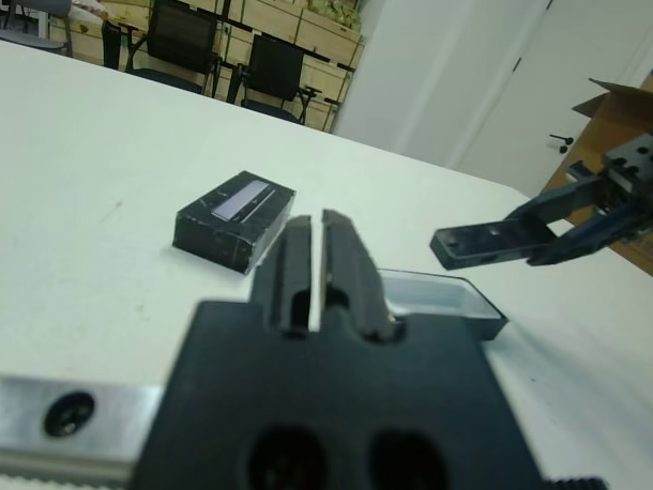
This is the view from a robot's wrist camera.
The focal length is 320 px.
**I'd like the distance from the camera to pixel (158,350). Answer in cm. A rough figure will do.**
11 centimetres.

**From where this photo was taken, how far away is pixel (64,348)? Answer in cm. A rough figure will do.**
10 centimetres.

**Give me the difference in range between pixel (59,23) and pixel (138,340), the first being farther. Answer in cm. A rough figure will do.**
99 centimetres.

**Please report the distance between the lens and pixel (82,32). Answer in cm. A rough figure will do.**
112 centimetres.

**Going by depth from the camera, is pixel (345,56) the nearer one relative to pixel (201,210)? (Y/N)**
N.

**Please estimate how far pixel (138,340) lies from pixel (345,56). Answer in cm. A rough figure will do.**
177 centimetres.

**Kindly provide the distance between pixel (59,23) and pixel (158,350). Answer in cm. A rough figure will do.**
161 centimetres.

